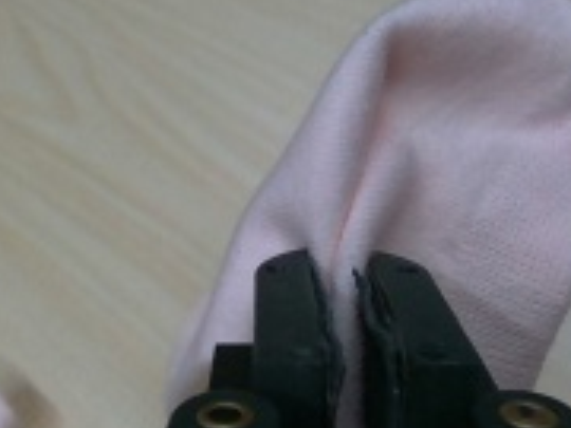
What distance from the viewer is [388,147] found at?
99 millimetres

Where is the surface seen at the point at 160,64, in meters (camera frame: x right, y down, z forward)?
(-0.051, -0.060, 0.286)

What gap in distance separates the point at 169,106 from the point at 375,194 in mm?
191

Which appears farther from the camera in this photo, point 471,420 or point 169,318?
point 169,318

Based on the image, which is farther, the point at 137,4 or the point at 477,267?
the point at 137,4

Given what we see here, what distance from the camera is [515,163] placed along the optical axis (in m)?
0.100

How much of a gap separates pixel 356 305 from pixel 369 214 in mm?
13

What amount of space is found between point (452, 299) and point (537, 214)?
0.017 metres

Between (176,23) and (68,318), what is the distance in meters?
0.131

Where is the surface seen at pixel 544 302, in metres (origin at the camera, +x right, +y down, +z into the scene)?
(0.037, 0.013, 0.098)

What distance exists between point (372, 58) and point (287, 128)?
0.538ft

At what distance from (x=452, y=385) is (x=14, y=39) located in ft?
0.964

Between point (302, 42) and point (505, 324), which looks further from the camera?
point (302, 42)

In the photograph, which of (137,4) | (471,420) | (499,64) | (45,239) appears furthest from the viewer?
(137,4)

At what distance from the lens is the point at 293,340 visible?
3.00 inches

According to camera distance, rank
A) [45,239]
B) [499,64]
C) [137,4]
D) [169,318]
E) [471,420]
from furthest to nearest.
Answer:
[137,4] → [45,239] → [169,318] → [499,64] → [471,420]

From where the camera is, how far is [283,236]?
102mm

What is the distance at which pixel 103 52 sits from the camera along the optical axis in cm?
29.6

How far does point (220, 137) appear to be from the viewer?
0.862 feet

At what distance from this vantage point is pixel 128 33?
0.977 feet

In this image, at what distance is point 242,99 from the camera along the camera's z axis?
26.9cm

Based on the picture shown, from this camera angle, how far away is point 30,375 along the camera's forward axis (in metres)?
0.235

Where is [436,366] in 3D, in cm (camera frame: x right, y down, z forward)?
(1.6, 1.6, 7.2)
